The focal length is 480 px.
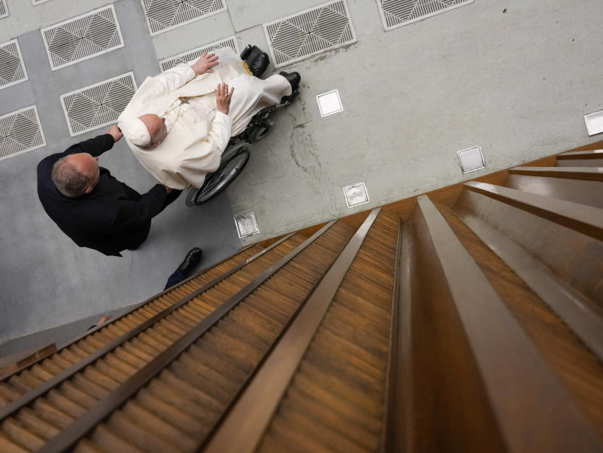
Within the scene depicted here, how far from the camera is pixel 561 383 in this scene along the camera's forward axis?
2.54 ft

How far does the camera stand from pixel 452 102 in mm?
3676

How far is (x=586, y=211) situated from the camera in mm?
1415

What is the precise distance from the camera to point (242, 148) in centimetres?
363

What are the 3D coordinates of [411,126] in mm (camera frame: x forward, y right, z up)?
(3728, 848, 769)

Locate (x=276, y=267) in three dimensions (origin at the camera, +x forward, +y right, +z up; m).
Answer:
(2.43, -0.13, -0.20)

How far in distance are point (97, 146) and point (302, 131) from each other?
1542 mm

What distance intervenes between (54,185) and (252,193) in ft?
4.98

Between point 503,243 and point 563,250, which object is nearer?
point 563,250

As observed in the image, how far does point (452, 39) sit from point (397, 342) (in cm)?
300

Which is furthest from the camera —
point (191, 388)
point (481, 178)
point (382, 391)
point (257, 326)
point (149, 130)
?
point (481, 178)

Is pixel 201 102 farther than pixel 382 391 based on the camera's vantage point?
Yes

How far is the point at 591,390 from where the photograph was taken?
85 centimetres

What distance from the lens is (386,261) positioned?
7.60 feet

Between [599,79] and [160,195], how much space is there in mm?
3241

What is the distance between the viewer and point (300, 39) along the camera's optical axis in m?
3.81

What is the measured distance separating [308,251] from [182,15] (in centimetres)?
240

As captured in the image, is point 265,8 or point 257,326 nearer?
point 257,326

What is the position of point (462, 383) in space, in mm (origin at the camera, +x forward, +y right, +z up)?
(902, 299, -291)

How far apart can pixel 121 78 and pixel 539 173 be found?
3258mm

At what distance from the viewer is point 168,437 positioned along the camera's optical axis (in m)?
1.12

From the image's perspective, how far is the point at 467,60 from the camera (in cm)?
364

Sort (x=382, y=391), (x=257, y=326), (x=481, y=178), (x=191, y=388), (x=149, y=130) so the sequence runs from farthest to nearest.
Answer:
1. (x=481, y=178)
2. (x=149, y=130)
3. (x=257, y=326)
4. (x=191, y=388)
5. (x=382, y=391)
